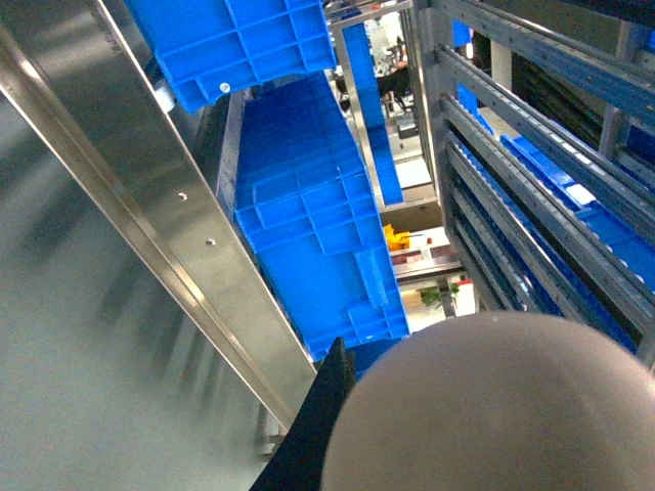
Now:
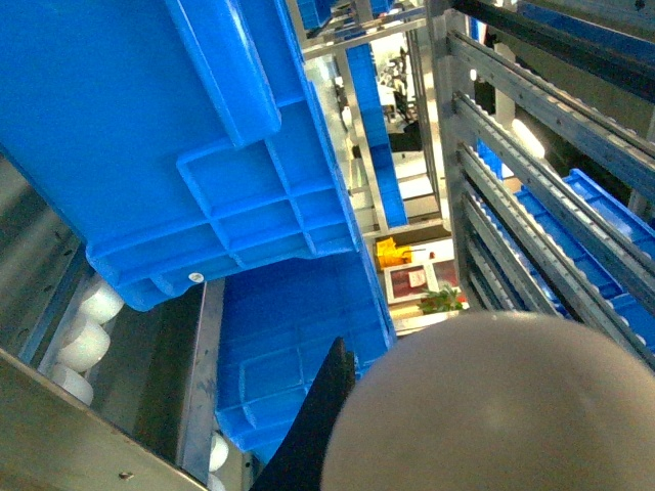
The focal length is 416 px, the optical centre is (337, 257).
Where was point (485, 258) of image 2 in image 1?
[467, 200]
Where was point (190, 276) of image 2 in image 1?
[221, 86]
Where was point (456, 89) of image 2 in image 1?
[438, 41]
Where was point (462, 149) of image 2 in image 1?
[444, 98]
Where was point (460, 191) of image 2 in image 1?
[443, 141]
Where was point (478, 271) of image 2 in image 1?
[463, 217]
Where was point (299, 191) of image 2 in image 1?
[295, 7]
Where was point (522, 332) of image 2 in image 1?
on the gripper
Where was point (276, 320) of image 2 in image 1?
[280, 162]
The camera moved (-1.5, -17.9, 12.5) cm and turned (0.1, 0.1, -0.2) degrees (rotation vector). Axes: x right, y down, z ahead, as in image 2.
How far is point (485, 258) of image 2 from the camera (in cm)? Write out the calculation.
Same point in image 1: (467, 200)
Lens distortion: small
Without the rotation = (467, 200) rotated by (-0.1, -0.1, 0.2) degrees = (466, 201)
Disparity in y = 201 − 258 = -57 px
Pixels from centre = 201 − 257 = -56 px
Depth = (focal length × move down − pixels from centre × move ahead) ÷ disparity = (416 × (-17.9) − (-56) × 12.5) ÷ (-57) = (-7446.4 − (-700)) ÷ (-57) = -6746.4 ÷ (-57) = 118.4 cm
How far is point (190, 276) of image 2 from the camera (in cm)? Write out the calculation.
Same point in image 1: (221, 86)
Lens distortion: small
Without the rotation = (221, 86) rotated by (-0.1, -0.1, 0.2) degrees = (221, 86)
Disparity in y = 86 − 276 = -190 px
Pixels from centre = 86 − 257 = -171 px
Depth = (focal length × move down − pixels from centre × move ahead) ÷ disparity = (416 × (-17.9) − (-171) × 12.5) ÷ (-190) = (-7446.4 − (-2137.5)) ÷ (-190) = -5308.9 ÷ (-190) = 27.9 cm
